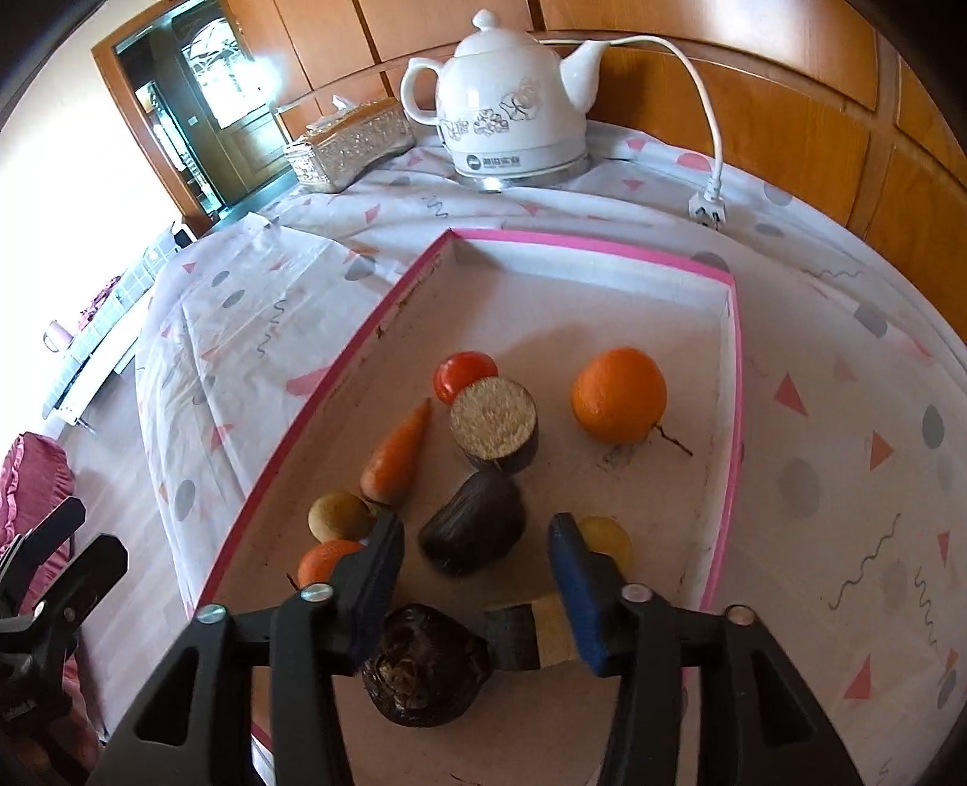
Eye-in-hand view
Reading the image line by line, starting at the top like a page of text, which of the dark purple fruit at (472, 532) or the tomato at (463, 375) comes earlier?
the tomato

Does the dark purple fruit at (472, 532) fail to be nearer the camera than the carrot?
no

